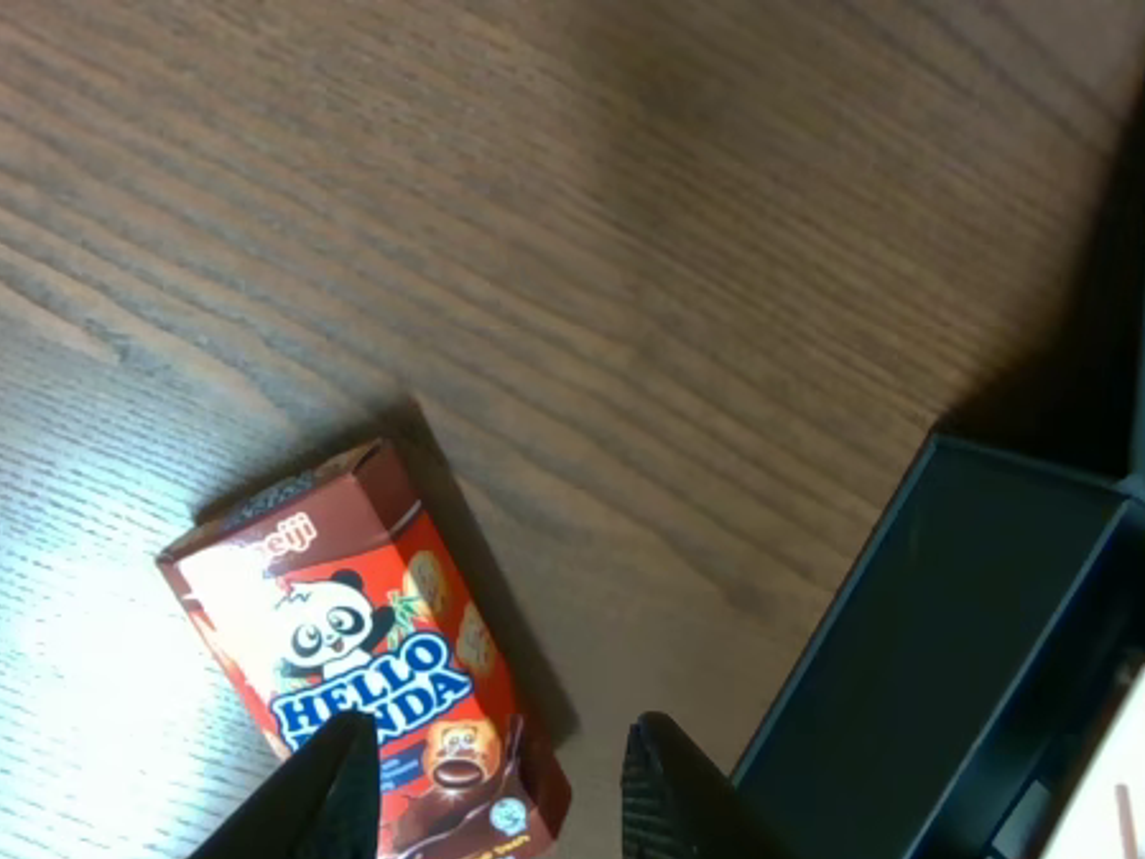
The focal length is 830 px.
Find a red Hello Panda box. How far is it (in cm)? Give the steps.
Location: (317, 582)
Endpoints: (269, 742), (486, 629)
Apparent span = √((486 - 269)² + (742 - 629)²) = 245 px
True span ≈ 7.4 cm
Distance = focal length · true span / apparent span = 830 · 7.4 / 245 = 25.1 cm
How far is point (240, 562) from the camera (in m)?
0.235
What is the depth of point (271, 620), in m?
0.239
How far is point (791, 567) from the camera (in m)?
0.302
